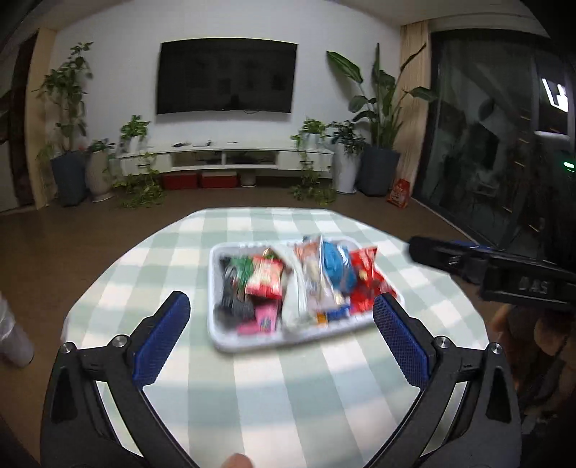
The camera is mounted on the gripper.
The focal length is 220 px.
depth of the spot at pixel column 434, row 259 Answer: 10.8 cm, roughly.
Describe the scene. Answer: A gripper with two black-framed fingers and blue pads reaches over a table with a pale green and white checked cover. On the table is a white container filled with colourful packets and other small items. Behind it are a wall-mounted TV, a low white console and several potted plants.
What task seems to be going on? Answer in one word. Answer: Sorting
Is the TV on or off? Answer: The TV looks switched off, with a dark screen.
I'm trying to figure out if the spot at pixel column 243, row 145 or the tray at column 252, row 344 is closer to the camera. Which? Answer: the tray at column 252, row 344
